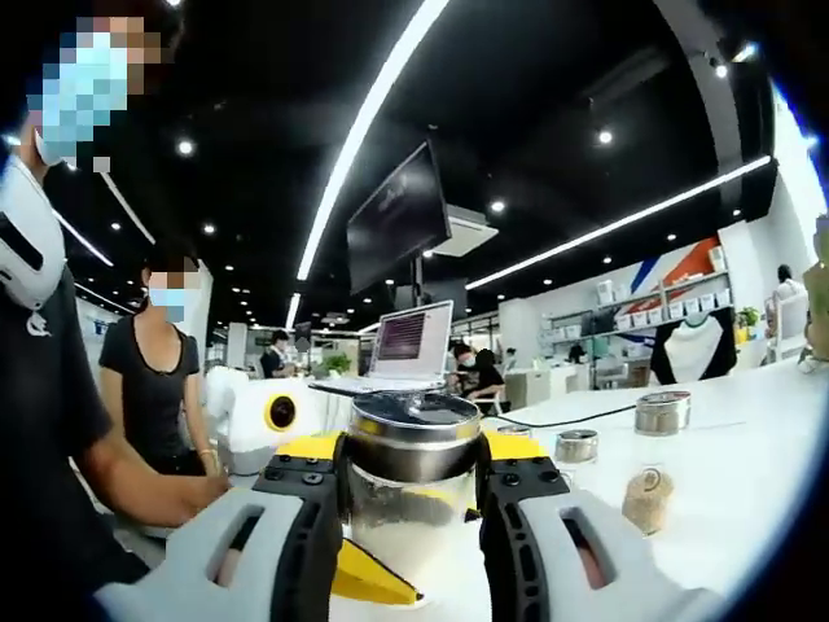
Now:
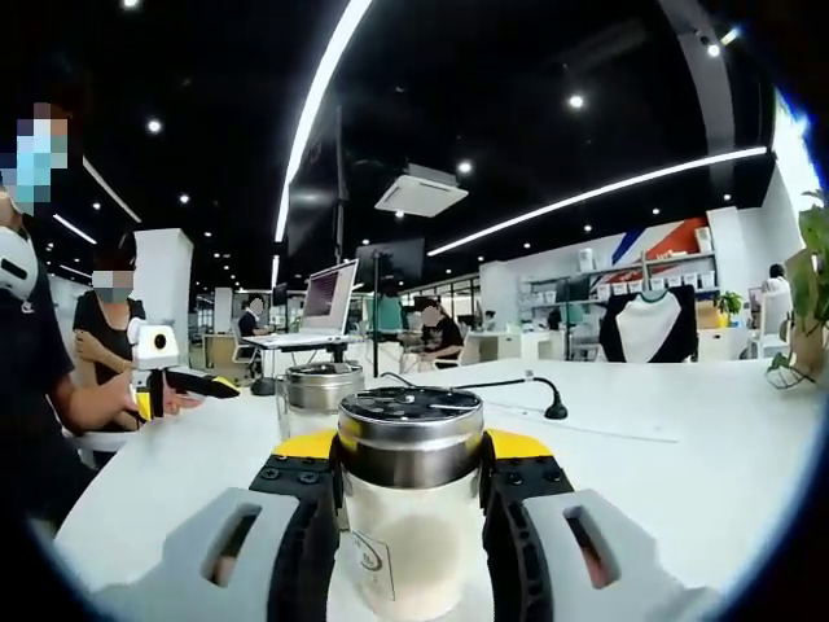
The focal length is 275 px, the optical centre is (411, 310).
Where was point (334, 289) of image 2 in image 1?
[422, 332]
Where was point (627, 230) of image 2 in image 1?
[644, 258]
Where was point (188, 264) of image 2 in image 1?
[208, 298]
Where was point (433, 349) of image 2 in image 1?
[471, 389]
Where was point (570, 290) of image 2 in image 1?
[596, 324]
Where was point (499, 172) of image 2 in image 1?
[526, 209]
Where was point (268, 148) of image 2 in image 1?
[298, 182]
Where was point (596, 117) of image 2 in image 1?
[618, 148]
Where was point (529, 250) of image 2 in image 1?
[549, 286]
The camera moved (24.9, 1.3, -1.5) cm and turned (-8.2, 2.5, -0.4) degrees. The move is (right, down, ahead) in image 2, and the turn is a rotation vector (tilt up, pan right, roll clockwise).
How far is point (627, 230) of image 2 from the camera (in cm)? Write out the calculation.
Same point in image 1: (644, 258)
Lens distortion: too large to triangulate
Estimated depth ≈ 377.8 cm
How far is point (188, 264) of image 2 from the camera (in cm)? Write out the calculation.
Same point in image 1: (208, 298)
Lens distortion: too large to triangulate
Estimated depth ≈ 396.7 cm
